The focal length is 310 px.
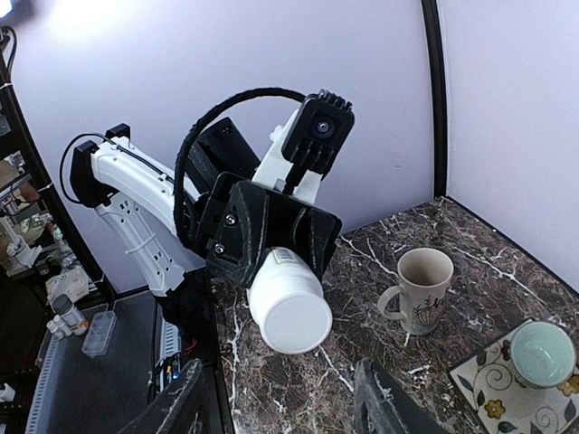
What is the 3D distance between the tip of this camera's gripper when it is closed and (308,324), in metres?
0.024

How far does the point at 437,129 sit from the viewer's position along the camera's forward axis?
78.2 centimetres

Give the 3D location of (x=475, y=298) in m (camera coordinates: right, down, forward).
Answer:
(0.384, 0.161, 0.516)

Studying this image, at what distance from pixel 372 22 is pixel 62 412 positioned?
1121 mm

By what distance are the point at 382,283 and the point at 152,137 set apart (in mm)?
581

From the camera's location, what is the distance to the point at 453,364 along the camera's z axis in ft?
1.383

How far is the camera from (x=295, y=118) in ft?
0.648

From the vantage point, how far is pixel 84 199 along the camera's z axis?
1.394 feet

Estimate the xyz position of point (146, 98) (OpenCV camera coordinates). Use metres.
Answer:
(-0.282, -0.249, 0.573)

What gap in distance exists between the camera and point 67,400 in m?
0.482

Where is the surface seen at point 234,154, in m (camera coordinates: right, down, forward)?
(-0.043, -0.059, 0.283)

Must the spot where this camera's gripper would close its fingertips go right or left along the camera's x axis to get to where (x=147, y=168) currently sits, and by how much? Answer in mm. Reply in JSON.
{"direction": "left", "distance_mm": 174}

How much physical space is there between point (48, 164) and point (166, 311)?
436mm

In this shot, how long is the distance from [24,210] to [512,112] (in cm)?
125.7

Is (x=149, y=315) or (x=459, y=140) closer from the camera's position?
(x=149, y=315)

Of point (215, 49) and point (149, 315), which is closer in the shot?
point (215, 49)

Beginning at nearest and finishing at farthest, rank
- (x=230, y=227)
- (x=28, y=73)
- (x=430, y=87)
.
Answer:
(x=230, y=227), (x=28, y=73), (x=430, y=87)

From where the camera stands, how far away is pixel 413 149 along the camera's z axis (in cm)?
80.7

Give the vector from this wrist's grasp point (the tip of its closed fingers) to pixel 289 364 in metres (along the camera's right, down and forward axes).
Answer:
(0.015, 0.209, 0.414)

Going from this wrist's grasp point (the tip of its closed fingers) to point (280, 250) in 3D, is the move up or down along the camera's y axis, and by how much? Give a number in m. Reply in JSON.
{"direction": "up", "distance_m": 0.036}

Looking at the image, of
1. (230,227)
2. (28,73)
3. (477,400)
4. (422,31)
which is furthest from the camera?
(422,31)

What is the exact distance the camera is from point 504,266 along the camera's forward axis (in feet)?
1.826

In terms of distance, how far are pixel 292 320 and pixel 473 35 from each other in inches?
30.23

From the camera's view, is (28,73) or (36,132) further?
(36,132)

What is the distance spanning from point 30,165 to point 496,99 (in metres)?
1.065

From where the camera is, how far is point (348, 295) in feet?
2.021

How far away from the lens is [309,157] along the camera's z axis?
20.4cm
